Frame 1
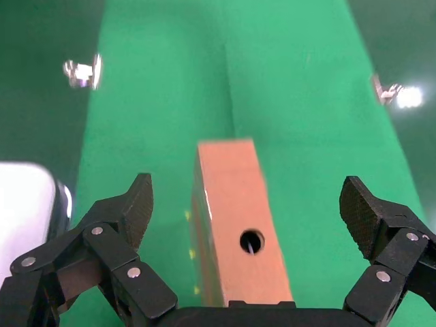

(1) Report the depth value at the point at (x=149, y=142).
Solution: Depth: 54.6 cm.
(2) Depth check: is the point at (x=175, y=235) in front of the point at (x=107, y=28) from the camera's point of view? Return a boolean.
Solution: True
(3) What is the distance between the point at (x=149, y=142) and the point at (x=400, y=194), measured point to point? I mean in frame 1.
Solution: Roughly 45.9 cm in a straight line.
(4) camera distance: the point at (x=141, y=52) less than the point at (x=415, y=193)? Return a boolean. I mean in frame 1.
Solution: False
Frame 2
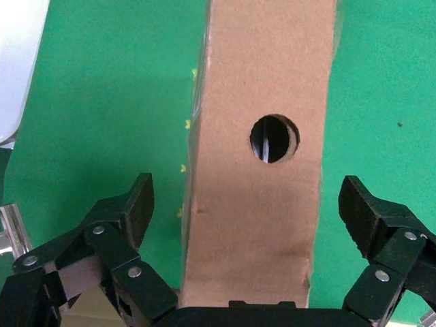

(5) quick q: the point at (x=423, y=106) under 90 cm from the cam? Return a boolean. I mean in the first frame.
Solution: True
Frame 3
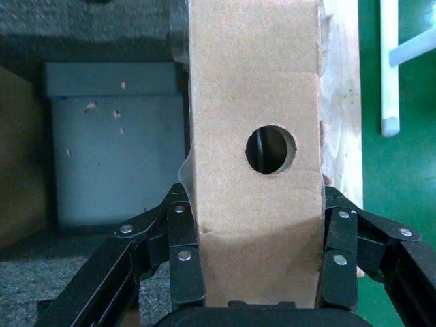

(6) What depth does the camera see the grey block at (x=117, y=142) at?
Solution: About 39.8 cm.
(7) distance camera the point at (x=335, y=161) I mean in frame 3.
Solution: Depth: 40.7 cm.
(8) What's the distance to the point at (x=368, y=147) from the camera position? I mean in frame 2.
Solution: Roughly 37.0 cm.
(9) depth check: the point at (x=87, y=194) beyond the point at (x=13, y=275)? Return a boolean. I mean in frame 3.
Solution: True
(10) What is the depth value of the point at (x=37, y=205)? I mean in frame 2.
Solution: About 35.9 cm from the camera.
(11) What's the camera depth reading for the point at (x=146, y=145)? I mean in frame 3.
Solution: 40.3 cm, roughly.
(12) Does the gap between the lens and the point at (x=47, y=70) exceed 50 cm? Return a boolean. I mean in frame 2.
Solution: False
